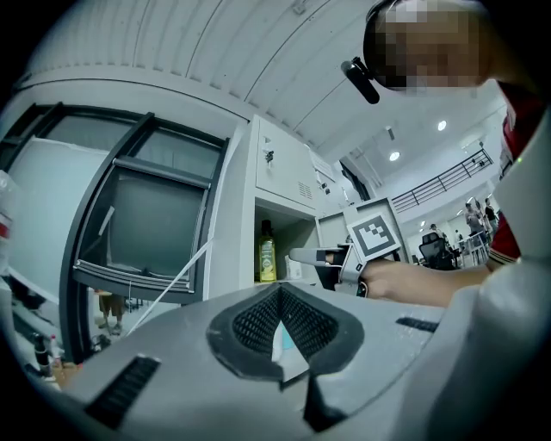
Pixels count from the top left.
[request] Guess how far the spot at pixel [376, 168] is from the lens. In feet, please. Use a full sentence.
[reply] The camera's distance to the spot at pixel [376, 168] comes out to 15.5 feet.
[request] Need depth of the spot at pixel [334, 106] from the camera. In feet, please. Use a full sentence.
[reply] Relative to the camera, the spot at pixel [334, 106] sits at a depth of 4.1 feet.
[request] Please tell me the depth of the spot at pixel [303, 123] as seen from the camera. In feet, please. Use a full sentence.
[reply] The spot at pixel [303, 123] is at a depth of 4.9 feet.
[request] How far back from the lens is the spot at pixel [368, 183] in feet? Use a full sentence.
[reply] In camera coordinates, the spot at pixel [368, 183] has a depth of 17.2 feet.
